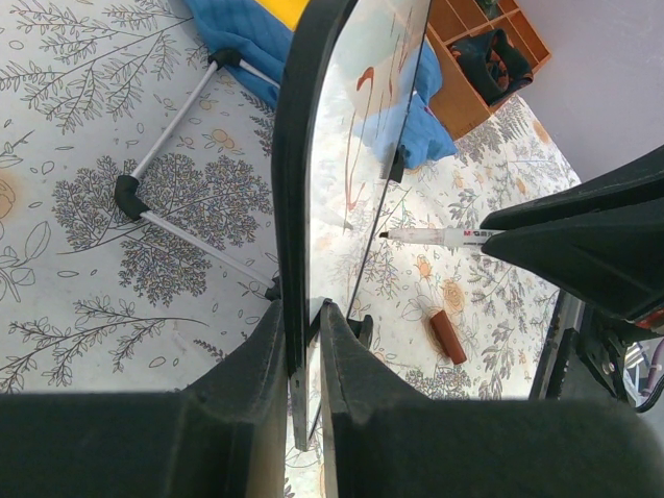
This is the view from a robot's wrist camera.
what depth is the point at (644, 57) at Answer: 26.1 in.
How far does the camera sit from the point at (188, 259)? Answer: 9.7 in.
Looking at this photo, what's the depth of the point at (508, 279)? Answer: 17.9 in.
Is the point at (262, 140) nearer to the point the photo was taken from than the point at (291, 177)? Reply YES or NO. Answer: NO.
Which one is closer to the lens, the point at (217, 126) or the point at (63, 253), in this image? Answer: The point at (63, 253).
